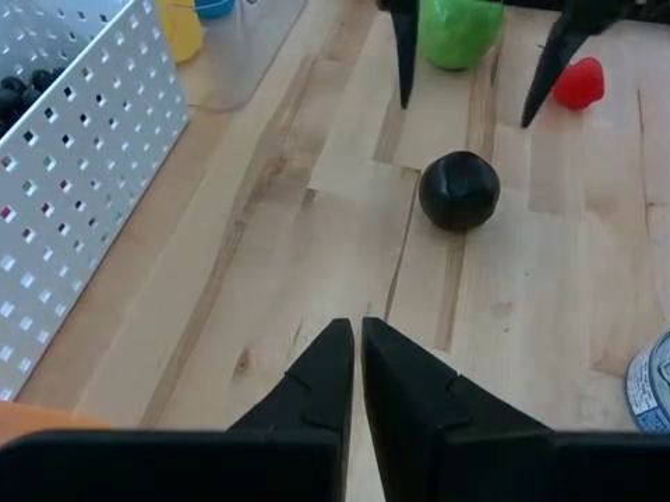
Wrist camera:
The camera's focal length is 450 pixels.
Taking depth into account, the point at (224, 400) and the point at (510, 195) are 26.7 cm apart.
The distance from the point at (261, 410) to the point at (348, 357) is 2.4 cm.
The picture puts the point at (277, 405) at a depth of 6.4 cm.
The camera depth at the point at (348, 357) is 8.2 cm.
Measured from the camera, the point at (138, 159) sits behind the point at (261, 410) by 28.6 cm.
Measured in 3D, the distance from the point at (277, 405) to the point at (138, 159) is 33.3 cm.
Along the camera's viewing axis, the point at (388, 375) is 7.9 cm out.
